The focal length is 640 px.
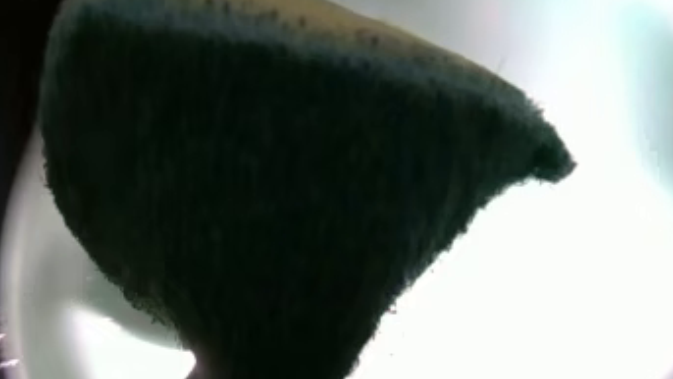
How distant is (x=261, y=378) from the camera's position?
7.4 centimetres

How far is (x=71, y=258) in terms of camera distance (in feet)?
0.43

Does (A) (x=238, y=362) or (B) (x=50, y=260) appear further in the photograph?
(B) (x=50, y=260)

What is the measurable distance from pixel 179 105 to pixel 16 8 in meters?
0.07

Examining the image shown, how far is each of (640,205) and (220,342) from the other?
13.0 centimetres

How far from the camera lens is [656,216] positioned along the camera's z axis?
170mm

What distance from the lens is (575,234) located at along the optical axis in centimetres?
16.6

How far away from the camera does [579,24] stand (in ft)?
0.49

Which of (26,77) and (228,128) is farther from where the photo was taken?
(26,77)

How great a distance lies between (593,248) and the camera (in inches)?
6.63

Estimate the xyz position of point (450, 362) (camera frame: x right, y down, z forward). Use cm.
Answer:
(2.8, 4.4, 16.8)

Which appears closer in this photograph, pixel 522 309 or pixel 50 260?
pixel 50 260

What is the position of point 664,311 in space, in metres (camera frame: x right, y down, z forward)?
(0.086, 0.032, 0.180)

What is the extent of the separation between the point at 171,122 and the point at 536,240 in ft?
0.38

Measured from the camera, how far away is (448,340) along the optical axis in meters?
0.17

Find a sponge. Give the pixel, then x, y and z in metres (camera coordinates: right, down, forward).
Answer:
(259, 179), at (-0.009, -0.001, 0.071)

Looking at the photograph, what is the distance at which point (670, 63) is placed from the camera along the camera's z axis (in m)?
0.16
